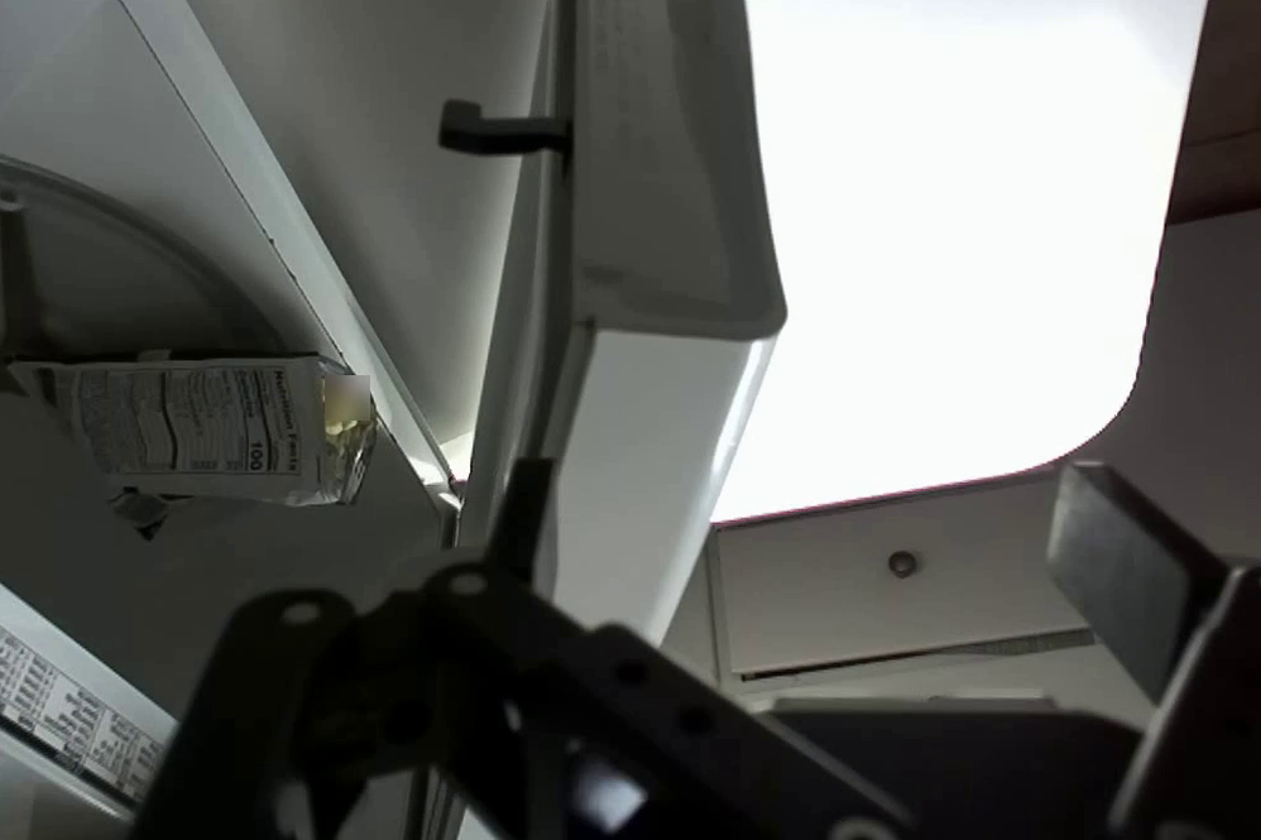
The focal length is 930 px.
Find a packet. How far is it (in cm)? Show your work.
Pixel: (190, 422)
Edge pixels: (79, 445), (374, 435)
Apparent size = √((374 − 79)² + (445 − 435)²) = 295 px
True size ≈ 14.8 cm
Depth = focal length × true size ÷ apparent size = 930 × 14.8 ÷ 295 = 46.7 cm
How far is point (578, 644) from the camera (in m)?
0.10
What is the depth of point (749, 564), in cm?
132.0
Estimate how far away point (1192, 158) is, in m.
1.38
